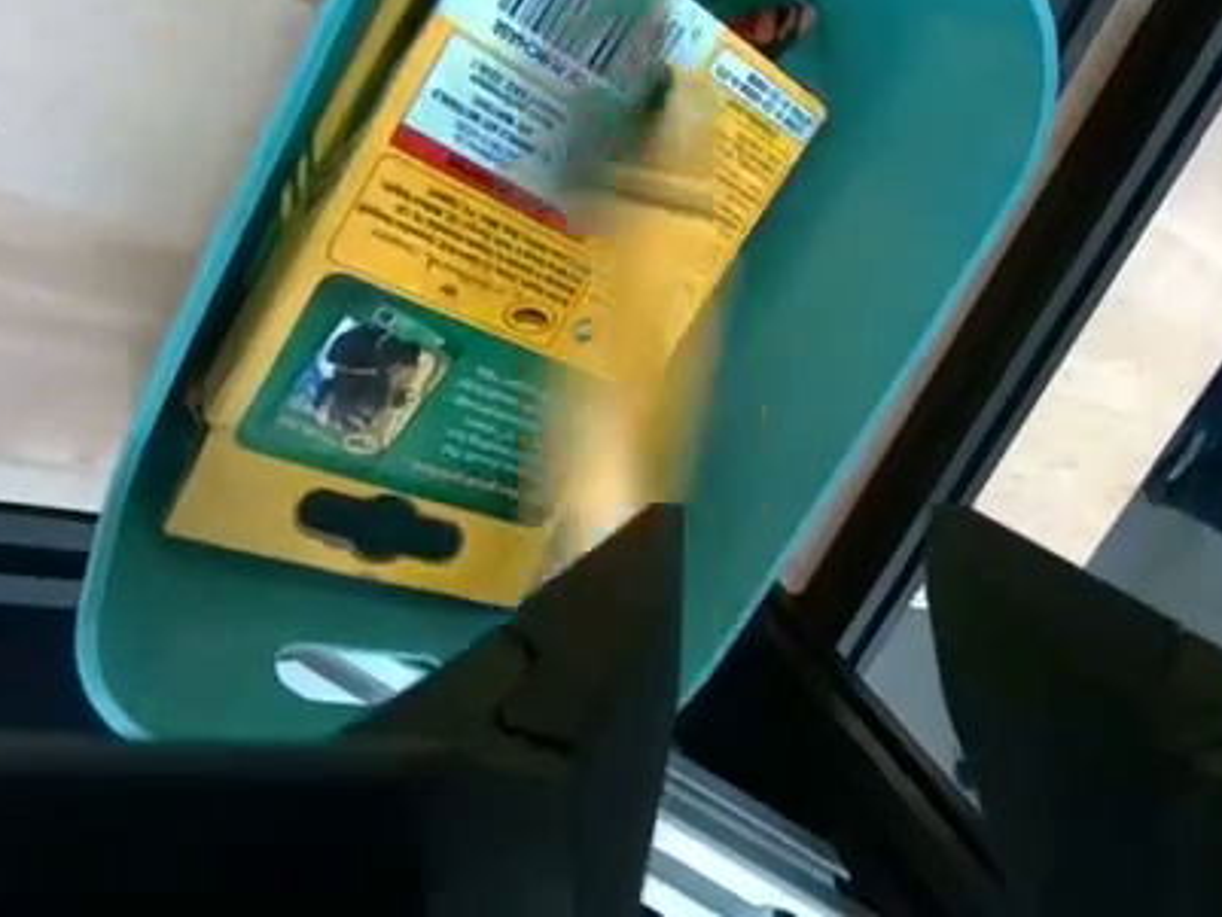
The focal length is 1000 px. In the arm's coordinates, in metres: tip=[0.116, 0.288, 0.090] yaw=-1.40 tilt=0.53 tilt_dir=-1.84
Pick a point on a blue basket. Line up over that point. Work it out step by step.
Blue basket: at (927, 59)
Going straight down, the gripper lands at: (556, 249)
Error right in the image ≈ 0.061 m
Error up in the image ≈ 0.029 m
Image right, in the arm's axes = (cos(yaw), sin(yaw)) = (cos(-1.40), sin(-1.40)) = (0.170, -0.985)
Image up, in the arm's axes = (-sin(yaw), cos(yaw)) = (0.985, 0.170)
Move = error right · image right + error up · image up = 0.061 · (0.170, -0.985) + 0.029 · (0.985, 0.170) = (0.039, -0.055) m
Goal = tip + move = (0.116, 0.288) + (0.039, -0.055) = (0.155, 0.233) m
Length of the move = √(0.039² + (-0.055)²) = 0.067 m
Lined up before moving (within 0.02 m)? 0.067 ≥ 0.02, so no
